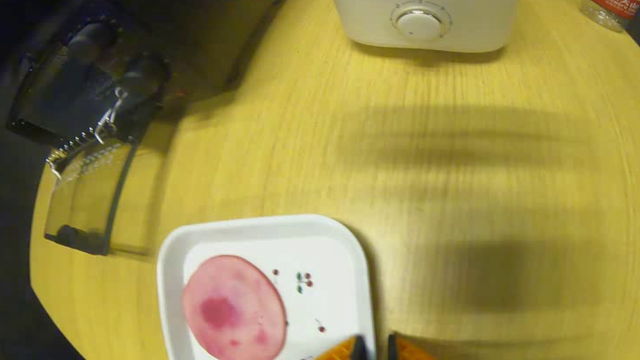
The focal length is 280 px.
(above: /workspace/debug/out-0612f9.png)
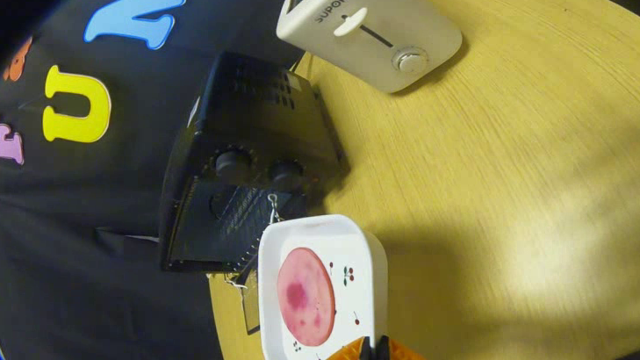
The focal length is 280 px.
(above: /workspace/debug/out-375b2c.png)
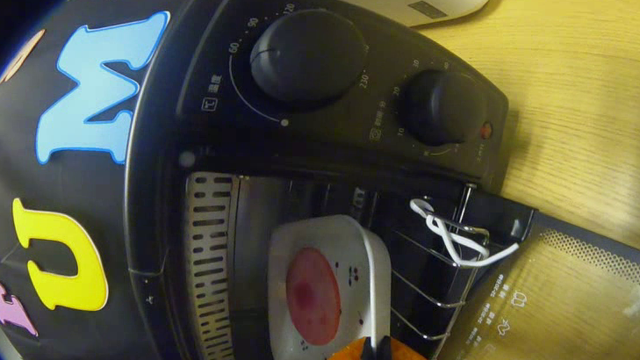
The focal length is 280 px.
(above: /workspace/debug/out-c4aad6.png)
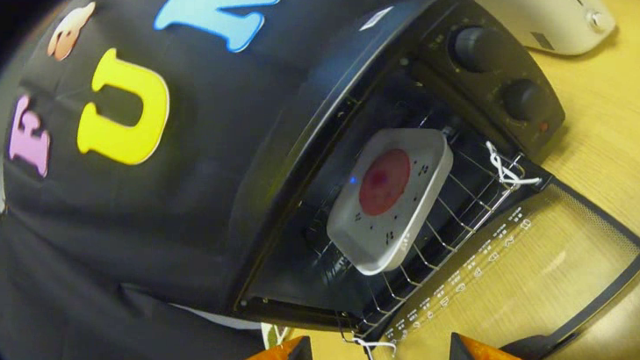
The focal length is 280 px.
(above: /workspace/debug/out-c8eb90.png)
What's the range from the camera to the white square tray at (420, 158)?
25.7 centimetres
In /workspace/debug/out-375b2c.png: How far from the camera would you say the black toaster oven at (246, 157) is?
29.5 centimetres
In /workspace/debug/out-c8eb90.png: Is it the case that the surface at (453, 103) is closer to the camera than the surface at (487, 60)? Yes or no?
No
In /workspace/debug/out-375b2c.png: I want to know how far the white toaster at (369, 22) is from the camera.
22.6 centimetres
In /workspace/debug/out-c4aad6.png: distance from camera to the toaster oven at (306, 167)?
10.4 centimetres
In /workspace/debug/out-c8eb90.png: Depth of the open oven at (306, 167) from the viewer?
17.7 centimetres
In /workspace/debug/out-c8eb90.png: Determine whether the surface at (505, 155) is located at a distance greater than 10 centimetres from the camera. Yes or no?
Yes
